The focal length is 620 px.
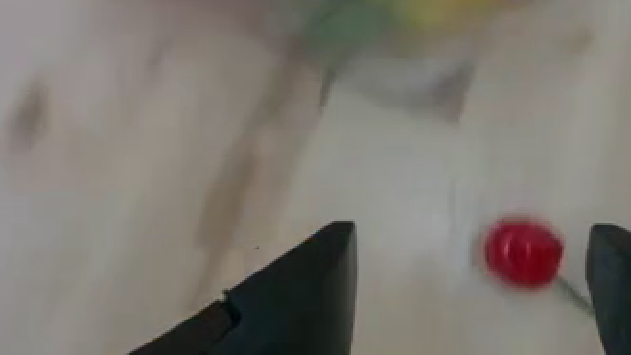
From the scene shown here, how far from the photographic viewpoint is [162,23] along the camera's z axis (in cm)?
21.0

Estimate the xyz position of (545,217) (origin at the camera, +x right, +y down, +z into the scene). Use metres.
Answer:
(0.075, 0.013, 0.196)

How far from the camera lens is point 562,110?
20.1cm

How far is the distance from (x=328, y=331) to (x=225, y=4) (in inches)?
5.90

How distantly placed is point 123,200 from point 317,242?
11.9 cm

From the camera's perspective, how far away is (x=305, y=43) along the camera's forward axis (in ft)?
0.681

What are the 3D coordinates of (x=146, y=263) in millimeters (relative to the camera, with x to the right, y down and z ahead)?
(-50, 26, 199)

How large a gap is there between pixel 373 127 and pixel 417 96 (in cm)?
1.8

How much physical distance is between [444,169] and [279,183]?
53mm

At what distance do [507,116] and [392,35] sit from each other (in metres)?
0.048

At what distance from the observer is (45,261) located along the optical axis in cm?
20.0

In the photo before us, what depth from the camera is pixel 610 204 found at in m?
0.196

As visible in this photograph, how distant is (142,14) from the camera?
8.29 inches

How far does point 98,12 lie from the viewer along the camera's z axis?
0.211 meters

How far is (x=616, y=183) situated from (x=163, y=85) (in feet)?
0.500

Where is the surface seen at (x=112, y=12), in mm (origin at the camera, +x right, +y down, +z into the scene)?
(-65, -54, 211)

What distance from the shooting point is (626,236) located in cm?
9.3

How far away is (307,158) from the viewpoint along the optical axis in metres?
0.202
